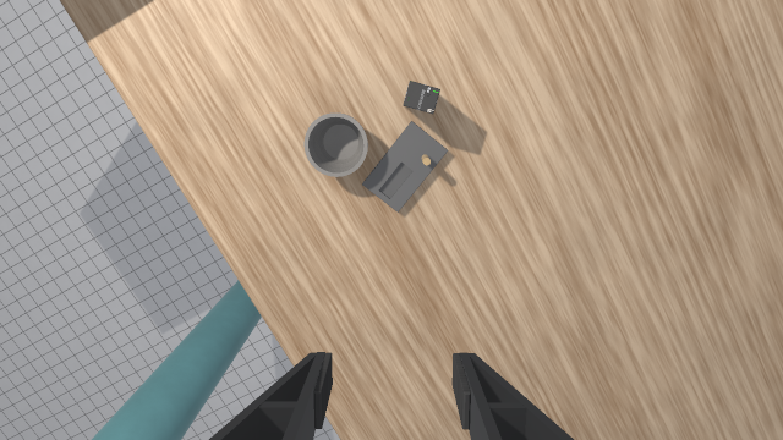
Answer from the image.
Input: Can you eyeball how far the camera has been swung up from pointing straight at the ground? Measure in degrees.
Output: 13°
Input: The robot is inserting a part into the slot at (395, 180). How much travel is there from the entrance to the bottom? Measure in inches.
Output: 0.2 inches
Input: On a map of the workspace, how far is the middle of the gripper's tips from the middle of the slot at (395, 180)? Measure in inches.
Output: 0.2 inches
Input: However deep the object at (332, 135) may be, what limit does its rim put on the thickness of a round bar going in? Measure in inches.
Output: 1.8 inches
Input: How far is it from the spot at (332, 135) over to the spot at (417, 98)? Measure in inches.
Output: 4.1 inches
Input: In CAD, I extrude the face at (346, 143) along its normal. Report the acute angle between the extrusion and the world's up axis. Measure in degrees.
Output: 0°
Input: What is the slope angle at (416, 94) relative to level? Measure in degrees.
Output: 0°
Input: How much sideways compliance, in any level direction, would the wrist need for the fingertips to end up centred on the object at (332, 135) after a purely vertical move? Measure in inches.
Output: 2.4 inches
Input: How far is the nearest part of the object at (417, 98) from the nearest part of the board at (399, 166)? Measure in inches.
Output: 0.4 inches
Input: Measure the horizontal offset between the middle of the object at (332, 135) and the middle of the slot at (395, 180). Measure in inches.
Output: 2.4 inches
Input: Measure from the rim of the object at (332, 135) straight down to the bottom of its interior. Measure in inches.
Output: 1.5 inches
